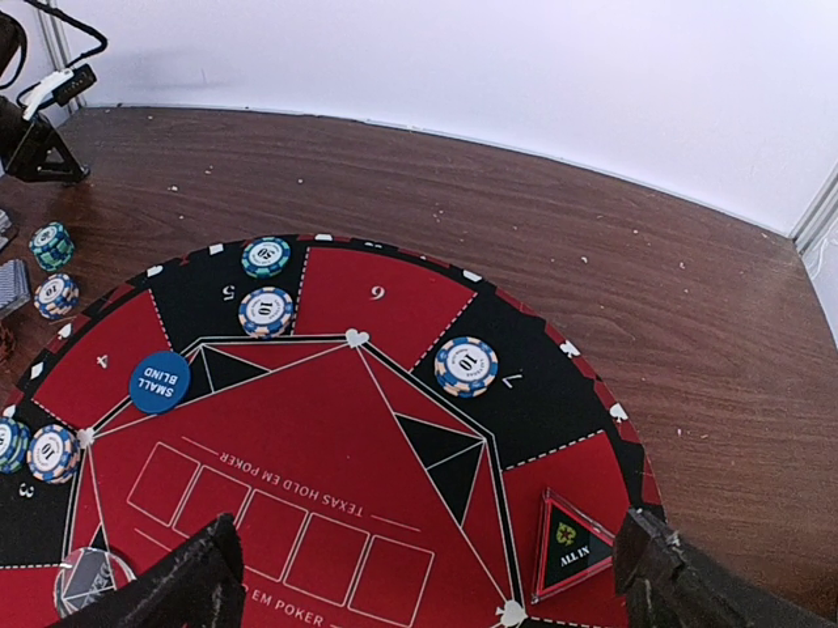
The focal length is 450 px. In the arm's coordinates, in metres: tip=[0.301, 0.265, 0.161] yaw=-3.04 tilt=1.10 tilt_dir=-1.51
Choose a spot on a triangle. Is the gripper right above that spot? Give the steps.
Triangle: at (435, 444)
Going straight down, the gripper lands at: (413, 588)
Gap right in the picture ≈ 0.013 m
Gap up in the picture ≈ 0.087 m
Picture right, in the arm's axes = (cos(yaw), sin(yaw)) = (cos(-3.04), sin(-3.04)) = (-0.995, -0.101)
Picture up, in the arm's axes = (-sin(yaw), cos(yaw)) = (0.101, -0.995)
Move = gap right × picture right + gap up × picture up = 0.013 × (-0.995, -0.101) + 0.087 × (0.101, -0.995) = (-0.004, -0.088) m
Target = tip + move = (0.301, 0.265) + (-0.004, -0.088) = (0.297, 0.177) m
Length of the move = √((-0.004)² + (-0.088)²) = 0.088 m
Lined up (within 0.02 m)? 0.088 ≥ 0.02, so no
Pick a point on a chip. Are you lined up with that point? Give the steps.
Chip: at (466, 360)
Going straight down, the gripper lands at: (413, 588)
Gap right in the picture ≈ 0.035 m
Gap up in the picture ≈ 0.142 m
Picture right, in the arm's axes = (cos(yaw), sin(yaw)) = (cos(-3.04), sin(-3.04)) = (-0.995, -0.101)
Picture up, in the arm's axes = (-sin(yaw), cos(yaw)) = (0.101, -0.995)
Move = gap right × picture right + gap up × picture up = 0.035 × (-0.995, -0.101) + 0.142 × (0.101, -0.995) = (-0.020, -0.145) m
Target = tip + move = (0.301, 0.265) + (-0.020, -0.145) = (0.281, 0.120) m
Length of the move = √((-0.020)² + (-0.145)²) = 0.146 m
Lined up (within 0.02 m)? 0.146 ≥ 0.02, so no
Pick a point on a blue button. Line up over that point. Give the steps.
Blue button: at (161, 376)
Going straight down, the gripper lands at: (413, 588)
Gap right in the picture ≈ -0.175 m
Gap up in the picture ≈ 0.120 m
Picture right, in the arm's axes = (cos(yaw), sin(yaw)) = (cos(-3.04), sin(-3.04)) = (-0.995, -0.101)
Picture up, in the arm's axes = (-sin(yaw), cos(yaw)) = (0.101, -0.995)
Move = gap right × picture right + gap up × picture up = -0.175 × (-0.995, -0.101) + 0.120 × (0.101, -0.995) = (0.186, -0.102) m
Target = tip + move = (0.301, 0.265) + (0.186, -0.102) = (0.487, 0.163) m
Length of the move = √(0.186² + (-0.102)²) = 0.212 m
Lined up before the move (within 0.02 m)? 0.212 ≥ 0.02, so no
